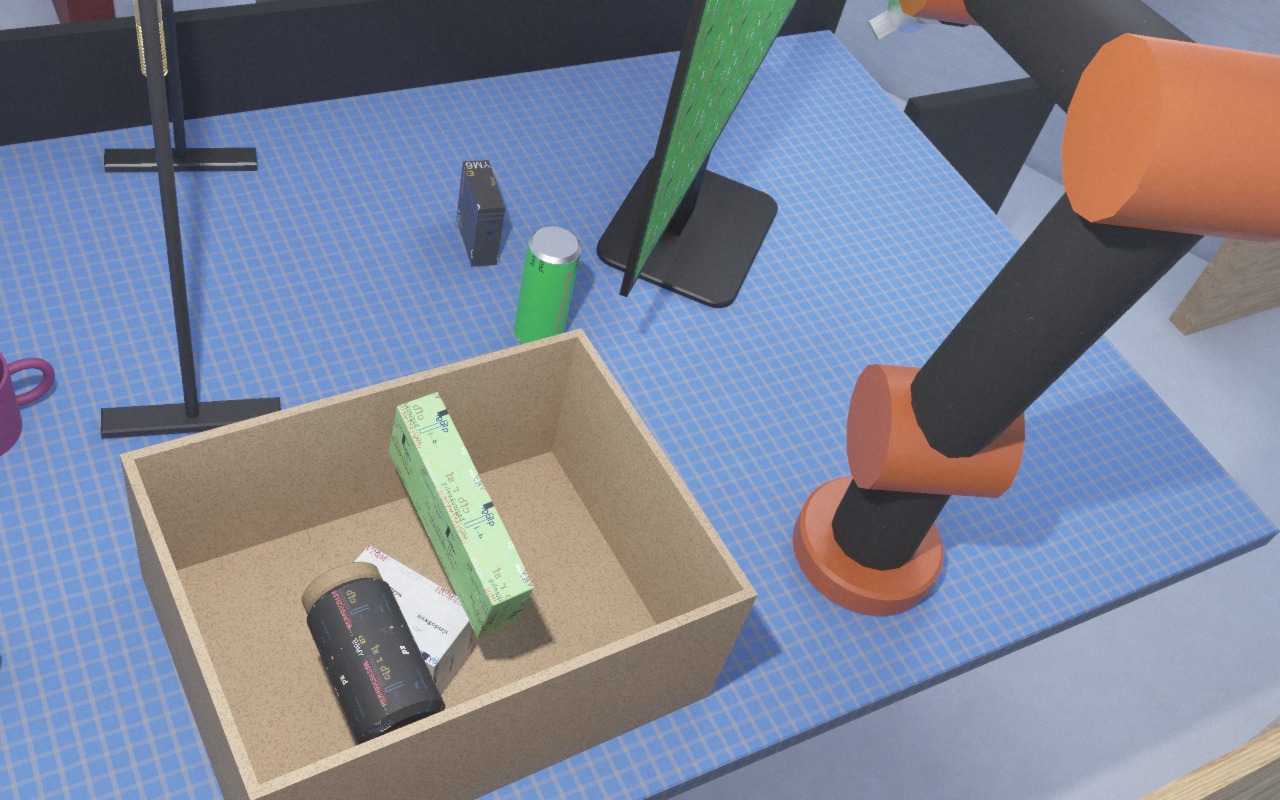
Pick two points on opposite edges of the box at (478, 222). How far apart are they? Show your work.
Real span ≈ 11.6 cm
Edges: (474, 266), (486, 160)
Span in the image = √((486 - 474)² + (266 - 160)²) = 107 px
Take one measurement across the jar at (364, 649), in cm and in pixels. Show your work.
Real span ≈ 6.6 cm
Edges: (325, 666), (410, 630)
Span in the image = √((410 - 325)² + (666 - 630)²) = 92 px
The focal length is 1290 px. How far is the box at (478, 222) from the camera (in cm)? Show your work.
Distance from the camera = focal length · real span / span in the image = 1290 · 11.6 / 107 = 139.9 cm
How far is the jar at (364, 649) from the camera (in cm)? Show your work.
Distance from the camera = focal length · real span / span in the image = 1290 · 6.6 / 92 = 92.5 cm
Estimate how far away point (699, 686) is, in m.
1.100
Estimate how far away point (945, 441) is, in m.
1.053
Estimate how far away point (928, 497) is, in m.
1.126
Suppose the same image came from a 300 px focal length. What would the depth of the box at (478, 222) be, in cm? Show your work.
Distance from the camera = focal length · real span / span in the image = 300 · 11.6 / 107 = 32.5 cm
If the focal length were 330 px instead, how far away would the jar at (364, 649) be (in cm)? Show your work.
Distance from the camera = focal length · real span / span in the image = 330 · 6.6 / 92 = 23.7 cm
